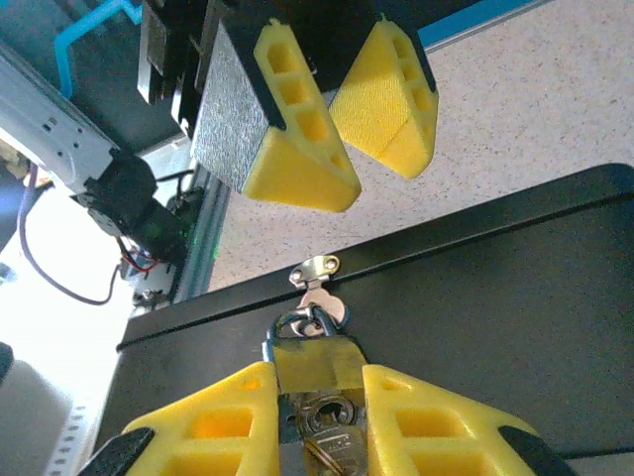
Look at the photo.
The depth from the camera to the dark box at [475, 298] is 128 millimetres.
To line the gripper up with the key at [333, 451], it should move 2 millimetres to the right and 7 millimetres down.
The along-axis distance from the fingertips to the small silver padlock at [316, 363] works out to 8 millimetres.
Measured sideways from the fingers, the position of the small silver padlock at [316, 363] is 2 millimetres to the left.
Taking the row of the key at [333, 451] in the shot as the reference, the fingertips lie above it.
